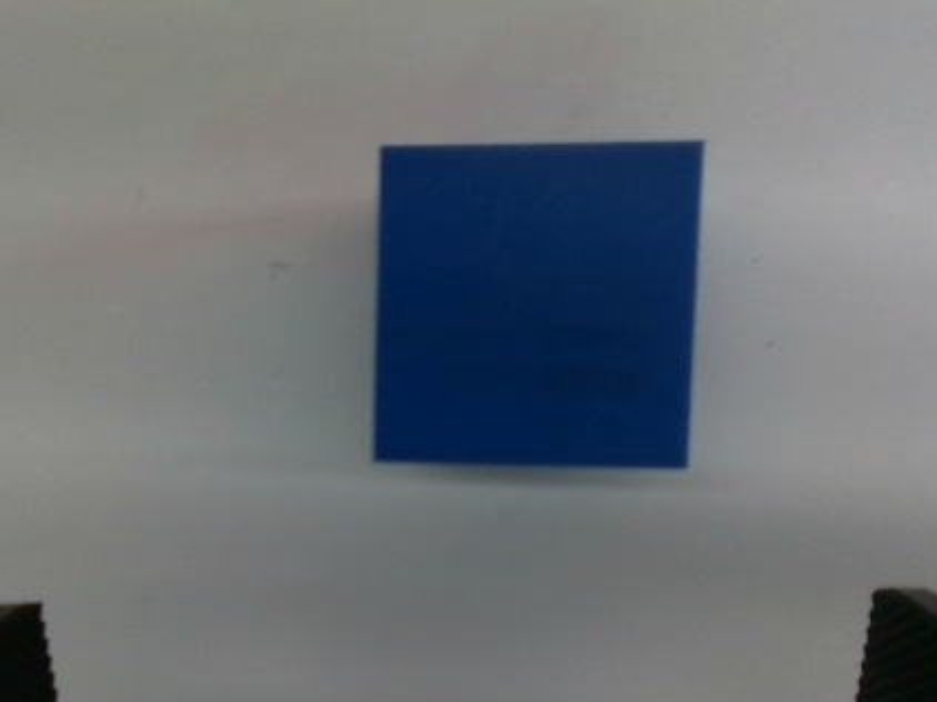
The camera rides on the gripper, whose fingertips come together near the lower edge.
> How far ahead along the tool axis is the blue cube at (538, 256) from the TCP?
2.1 inches
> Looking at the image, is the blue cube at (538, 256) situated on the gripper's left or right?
right
